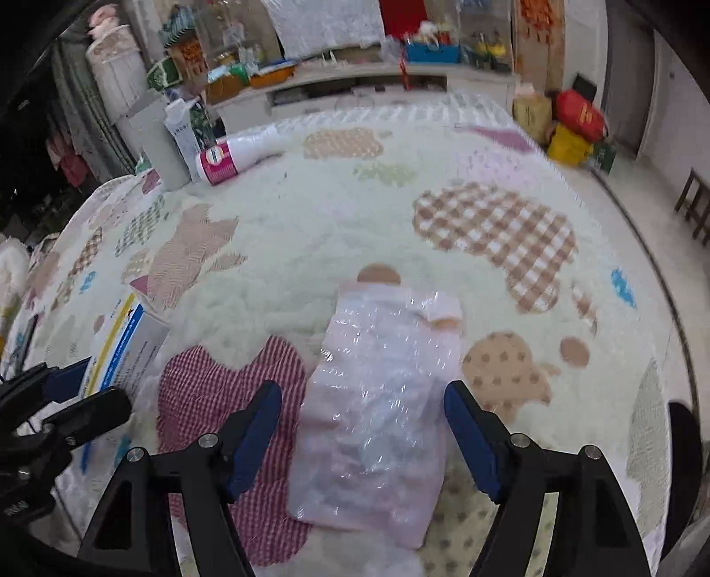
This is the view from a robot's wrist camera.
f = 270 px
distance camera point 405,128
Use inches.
Around 11.8 in.
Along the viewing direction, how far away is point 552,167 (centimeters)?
That's 22.6 cm.
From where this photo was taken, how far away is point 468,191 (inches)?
I'd estimate 8.0 in.
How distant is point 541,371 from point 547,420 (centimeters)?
Looks like 2.6 cm.
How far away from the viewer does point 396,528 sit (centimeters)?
Point 396,528 sits about 9.0 cm away.
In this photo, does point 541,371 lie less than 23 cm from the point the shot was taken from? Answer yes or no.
Yes.
